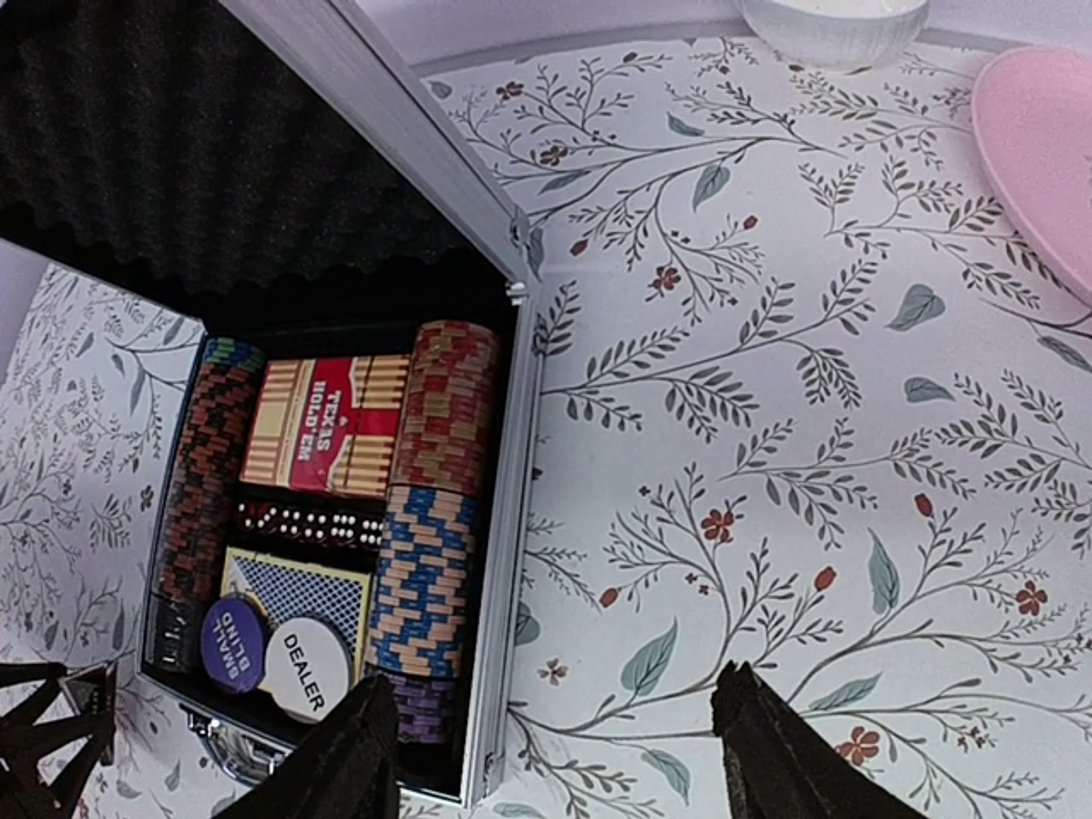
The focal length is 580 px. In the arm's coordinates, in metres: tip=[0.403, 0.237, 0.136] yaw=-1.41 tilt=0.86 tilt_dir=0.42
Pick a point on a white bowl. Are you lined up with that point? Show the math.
White bowl: at (821, 33)
Going straight down, the gripper lands at: (648, 659)
Error right in the picture ≈ 0.120 m
Error up in the picture ≈ 0.263 m
Picture right, in the arm's axes = (cos(yaw), sin(yaw)) = (cos(-1.41), sin(-1.41)) = (0.160, -0.987)
Picture up, in the arm's axes = (-sin(yaw), cos(yaw)) = (0.987, 0.160)
Move = error right × picture right + error up × picture up = 0.120 × (0.160, -0.987) + 0.263 × (0.987, 0.160) = (0.279, -0.076) m
New position = tip + move = (0.403, 0.237) + (0.279, -0.076) = (0.682, 0.161) m
Length of the move = √(0.279² + (-0.076)²) = 0.289 m
Lined up (within 0.02 m)? 0.289 ≥ 0.02, so no
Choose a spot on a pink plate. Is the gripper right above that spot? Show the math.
Pink plate: at (1010, 118)
Going straight down, the gripper lands at: (648, 659)
Error right in the picture ≈ 0.227 m
Error up in the picture ≈ 0.233 m
Picture right, in the arm's axes = (cos(yaw), sin(yaw)) = (cos(-1.41), sin(-1.41)) = (0.160, -0.987)
Picture up, in the arm's axes = (-sin(yaw), cos(yaw)) = (0.987, 0.160)
Move = error right × picture right + error up × picture up = 0.227 × (0.160, -0.987) + 0.233 × (0.987, 0.160) = (0.266, -0.187) m
New position = tip + move = (0.403, 0.237) + (0.266, -0.187) = (0.669, 0.050) m
Length of the move = √(0.266² + (-0.187)²) = 0.325 m
Lined up (within 0.02 m)? 0.325 ≥ 0.02, so no
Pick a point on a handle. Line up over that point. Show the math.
Handle: at (248, 760)
Going straight down, the gripper lands at: (648, 659)
Error right in the picture ≈ -0.203 m
Error up in the picture ≈ -0.065 m
Picture right, in the arm's axes = (cos(yaw), sin(yaw)) = (cos(-1.41), sin(-1.41)) = (0.160, -0.987)
Picture up, in the arm's axes = (-sin(yaw), cos(yaw)) = (0.987, 0.160)
Move = error right × picture right + error up × picture up = -0.203 × (0.160, -0.987) + (-0.065) × (0.987, 0.160) = (-0.097, 0.190) m
New position = tip + move = (0.403, 0.237) + (-0.097, 0.190) = (0.306, 0.427) m
Length of the move = √((-0.097)² + 0.190²) = 0.213 m
Lined up already (within 0.02 m)? 0.213 ≥ 0.02, so no
